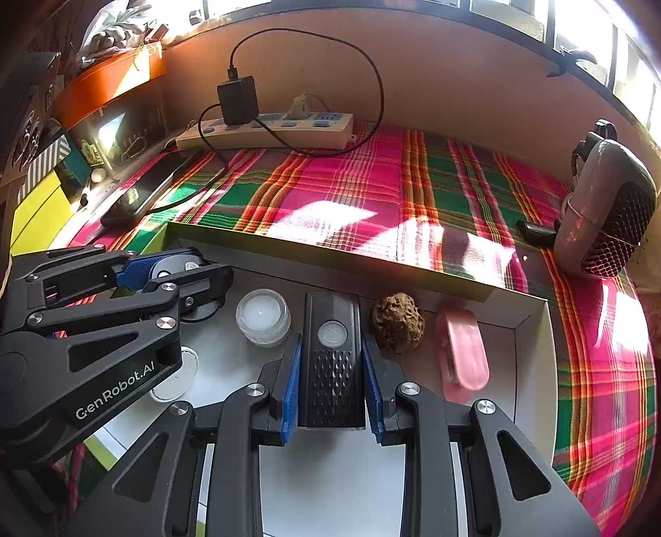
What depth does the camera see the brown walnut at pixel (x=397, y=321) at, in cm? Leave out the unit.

11.0

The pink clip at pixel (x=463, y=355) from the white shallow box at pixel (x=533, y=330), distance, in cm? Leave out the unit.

5.5

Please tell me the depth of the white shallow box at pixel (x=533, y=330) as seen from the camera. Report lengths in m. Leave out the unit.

0.107

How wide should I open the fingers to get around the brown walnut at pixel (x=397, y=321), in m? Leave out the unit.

0.024

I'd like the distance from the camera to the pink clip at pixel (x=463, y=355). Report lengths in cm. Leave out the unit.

10.0

